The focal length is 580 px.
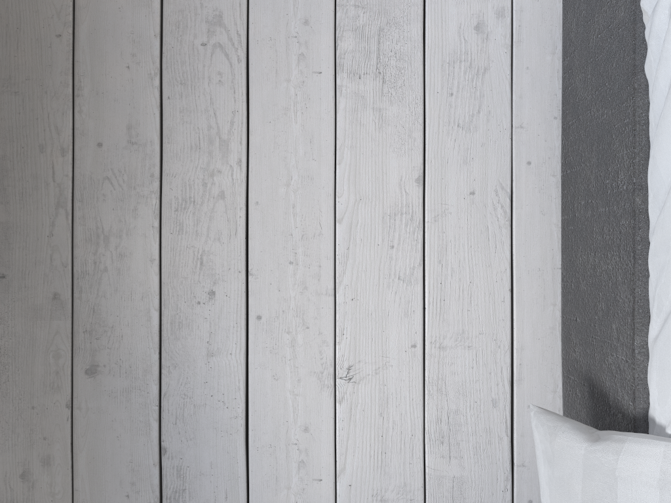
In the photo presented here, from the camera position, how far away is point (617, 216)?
884 millimetres

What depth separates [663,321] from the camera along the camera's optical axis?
0.77 m

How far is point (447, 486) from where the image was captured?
1142 mm

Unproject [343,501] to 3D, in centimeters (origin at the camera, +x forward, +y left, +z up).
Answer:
(114, -1, -50)

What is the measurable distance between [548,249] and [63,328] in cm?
97

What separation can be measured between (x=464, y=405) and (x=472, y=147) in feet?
1.67

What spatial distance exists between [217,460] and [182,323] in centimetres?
28

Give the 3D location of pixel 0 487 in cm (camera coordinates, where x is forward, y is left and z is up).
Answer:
(114, 66, -47)

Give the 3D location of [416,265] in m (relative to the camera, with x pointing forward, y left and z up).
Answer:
(1.14, -0.16, -0.03)

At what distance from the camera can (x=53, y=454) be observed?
1.14 m

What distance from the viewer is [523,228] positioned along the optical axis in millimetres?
1145

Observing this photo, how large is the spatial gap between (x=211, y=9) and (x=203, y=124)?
0.74 feet

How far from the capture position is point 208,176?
1145mm

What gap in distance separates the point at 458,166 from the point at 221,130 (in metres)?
0.47

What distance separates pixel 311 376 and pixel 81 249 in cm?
52

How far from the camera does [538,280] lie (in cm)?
114

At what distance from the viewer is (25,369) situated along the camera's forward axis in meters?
1.14

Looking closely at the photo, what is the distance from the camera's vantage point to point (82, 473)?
1.14 meters
